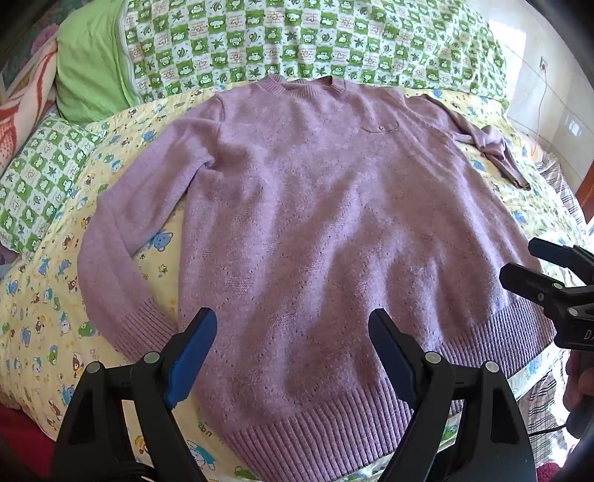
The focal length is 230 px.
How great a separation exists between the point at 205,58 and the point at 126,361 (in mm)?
562

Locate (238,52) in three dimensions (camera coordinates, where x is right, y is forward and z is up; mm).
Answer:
(-118, 350, 412)

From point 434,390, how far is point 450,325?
171mm

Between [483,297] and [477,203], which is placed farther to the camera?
[477,203]

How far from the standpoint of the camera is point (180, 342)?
0.077m

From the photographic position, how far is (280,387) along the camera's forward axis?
156mm

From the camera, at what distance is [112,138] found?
0.349 meters

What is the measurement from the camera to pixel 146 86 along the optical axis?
0.386 meters

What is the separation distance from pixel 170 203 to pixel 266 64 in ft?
1.229

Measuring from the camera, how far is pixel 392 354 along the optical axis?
0.080 metres

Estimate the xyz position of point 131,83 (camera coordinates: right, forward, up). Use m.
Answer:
(-0.424, 0.367, 0.422)

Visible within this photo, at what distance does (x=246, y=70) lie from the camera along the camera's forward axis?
1.285 feet

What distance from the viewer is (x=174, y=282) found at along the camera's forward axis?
21.2 centimetres

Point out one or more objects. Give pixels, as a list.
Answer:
- green checked quilt (297, 38)
- yellow cartoon-print quilt (47, 297)

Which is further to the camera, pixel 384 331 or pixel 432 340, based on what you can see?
pixel 432 340

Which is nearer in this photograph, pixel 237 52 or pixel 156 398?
pixel 156 398

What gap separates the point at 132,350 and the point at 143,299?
0.056 metres

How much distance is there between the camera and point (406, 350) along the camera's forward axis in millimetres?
74
